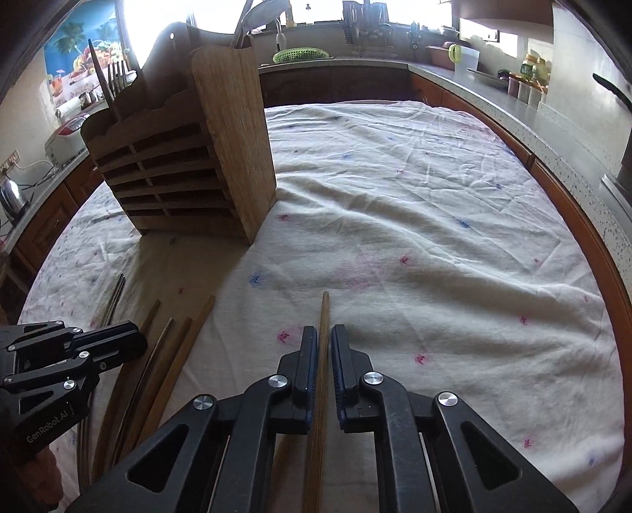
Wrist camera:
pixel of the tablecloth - column 435, row 205
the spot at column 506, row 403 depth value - 9 cm
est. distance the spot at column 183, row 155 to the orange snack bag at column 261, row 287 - orange snack bag not visible
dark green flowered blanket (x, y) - no dark green flowered blanket in this image
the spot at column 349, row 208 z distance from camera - 19 cm
